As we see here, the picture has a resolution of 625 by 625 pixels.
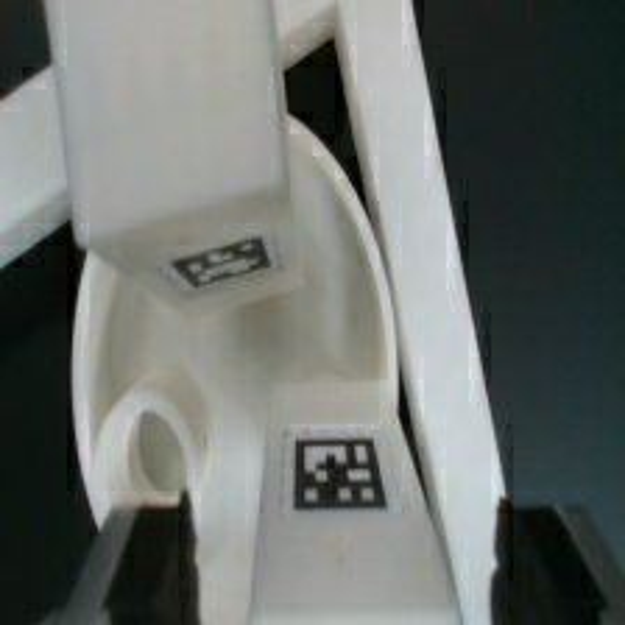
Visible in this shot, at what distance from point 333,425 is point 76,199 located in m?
0.07

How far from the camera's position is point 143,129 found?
73 millimetres

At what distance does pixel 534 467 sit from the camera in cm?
17.0

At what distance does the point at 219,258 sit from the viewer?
0.329 feet

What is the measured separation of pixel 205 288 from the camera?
0.389 ft

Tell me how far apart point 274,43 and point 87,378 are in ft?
0.32

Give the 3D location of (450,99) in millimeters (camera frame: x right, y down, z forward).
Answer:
(48, -43, 160)

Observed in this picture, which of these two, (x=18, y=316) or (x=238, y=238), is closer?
(x=238, y=238)

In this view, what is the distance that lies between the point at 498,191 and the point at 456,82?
0.03m

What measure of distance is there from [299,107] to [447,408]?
0.08m

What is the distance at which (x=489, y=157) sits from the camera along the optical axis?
16.2cm

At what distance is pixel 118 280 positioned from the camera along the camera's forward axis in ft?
0.50

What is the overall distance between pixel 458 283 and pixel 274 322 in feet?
0.21

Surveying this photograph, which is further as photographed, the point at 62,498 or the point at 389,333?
the point at 62,498

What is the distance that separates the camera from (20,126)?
5.16 inches

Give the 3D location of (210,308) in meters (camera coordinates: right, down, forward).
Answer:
(-0.034, 0.000, 0.139)

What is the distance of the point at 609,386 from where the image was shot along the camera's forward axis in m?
0.17

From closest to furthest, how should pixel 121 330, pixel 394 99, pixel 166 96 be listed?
1. pixel 166 96
2. pixel 394 99
3. pixel 121 330

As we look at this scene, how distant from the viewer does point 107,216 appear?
0.07m

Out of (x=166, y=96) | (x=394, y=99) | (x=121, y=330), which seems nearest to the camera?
(x=166, y=96)

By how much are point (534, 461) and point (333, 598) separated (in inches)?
4.84

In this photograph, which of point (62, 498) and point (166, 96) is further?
point (62, 498)

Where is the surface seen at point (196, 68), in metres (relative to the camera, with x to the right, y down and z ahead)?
(-0.019, -0.022, 0.072)
